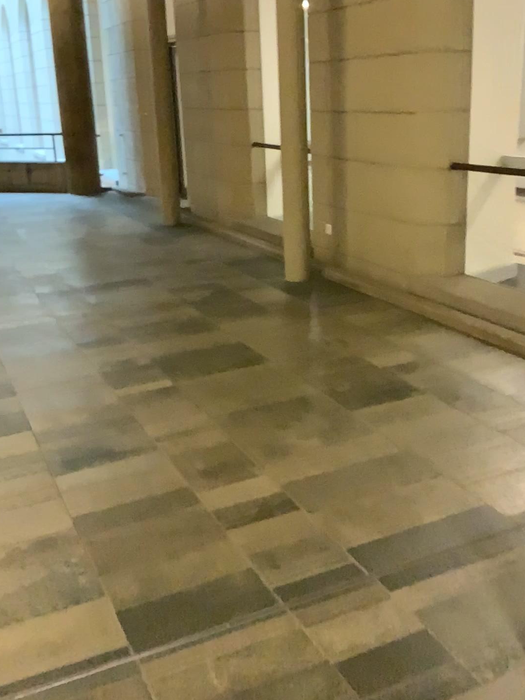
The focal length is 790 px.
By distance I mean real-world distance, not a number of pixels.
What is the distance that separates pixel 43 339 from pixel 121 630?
2892 millimetres

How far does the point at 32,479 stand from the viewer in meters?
3.23

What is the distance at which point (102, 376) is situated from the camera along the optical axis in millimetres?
4287

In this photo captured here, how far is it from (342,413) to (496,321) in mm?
1491

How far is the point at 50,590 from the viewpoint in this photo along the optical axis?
8.31ft

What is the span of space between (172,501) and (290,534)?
507 mm

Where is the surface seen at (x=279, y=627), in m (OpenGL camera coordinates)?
(0.05, -0.78, -2.30)

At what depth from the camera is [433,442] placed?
337cm

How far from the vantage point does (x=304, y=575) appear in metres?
2.53

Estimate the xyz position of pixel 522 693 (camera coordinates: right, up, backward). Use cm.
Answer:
(65, -85, -201)

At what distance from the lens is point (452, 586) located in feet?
7.96

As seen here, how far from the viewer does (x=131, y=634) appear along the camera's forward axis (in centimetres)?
231

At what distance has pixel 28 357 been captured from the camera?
4640 millimetres

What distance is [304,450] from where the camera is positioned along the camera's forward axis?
336 cm

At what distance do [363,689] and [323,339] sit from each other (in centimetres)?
278

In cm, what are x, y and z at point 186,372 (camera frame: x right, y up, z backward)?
(-40, -12, -426)
